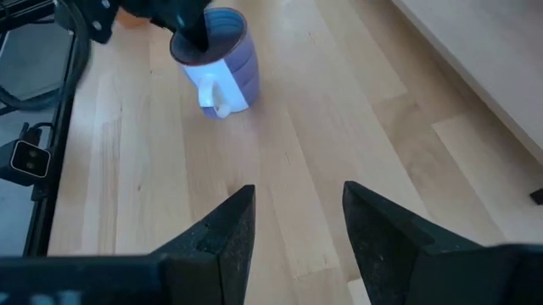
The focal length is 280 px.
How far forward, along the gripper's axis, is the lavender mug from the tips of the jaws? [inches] Approx. 7.4 inches.
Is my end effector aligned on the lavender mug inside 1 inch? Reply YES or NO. NO.
